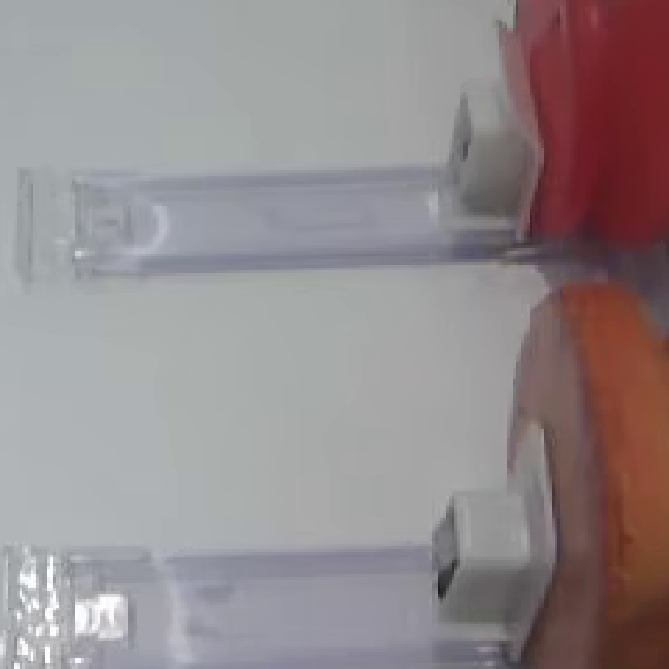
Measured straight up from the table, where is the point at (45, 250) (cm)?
0.0cm

